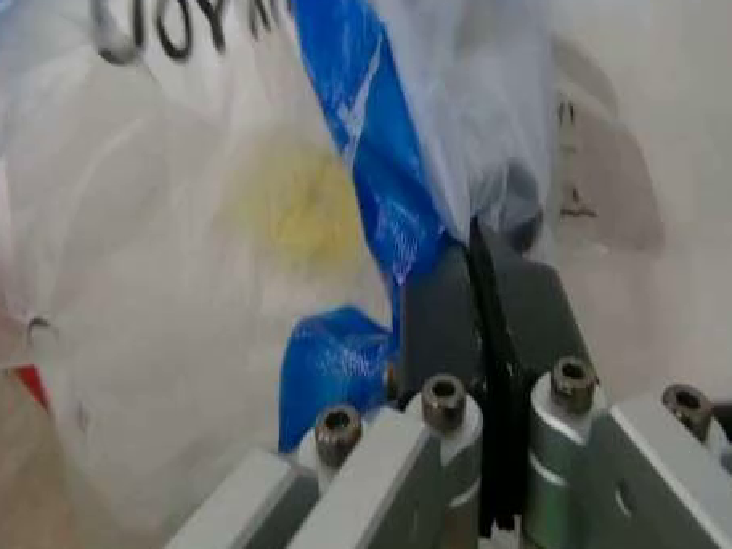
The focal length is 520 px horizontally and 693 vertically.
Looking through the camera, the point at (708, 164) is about 36.9 cm away.
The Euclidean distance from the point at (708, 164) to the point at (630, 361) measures 17.2 cm.
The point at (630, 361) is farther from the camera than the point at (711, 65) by 14.9 cm.
